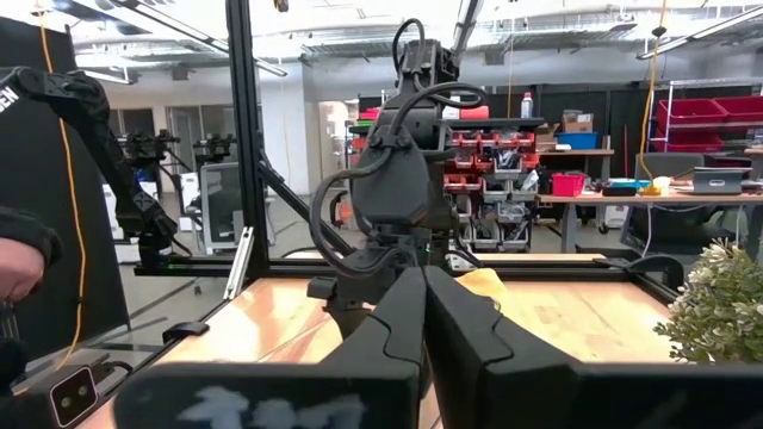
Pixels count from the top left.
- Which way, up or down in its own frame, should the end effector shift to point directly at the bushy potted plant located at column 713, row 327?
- The gripper should go down.
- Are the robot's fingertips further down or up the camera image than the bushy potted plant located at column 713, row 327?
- In the camera image, the robot's fingertips appear further up.
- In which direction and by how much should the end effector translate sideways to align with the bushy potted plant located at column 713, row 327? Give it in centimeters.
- It comes to 22.3 centimeters right.
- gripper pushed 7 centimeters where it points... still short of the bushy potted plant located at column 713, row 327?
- Yes.
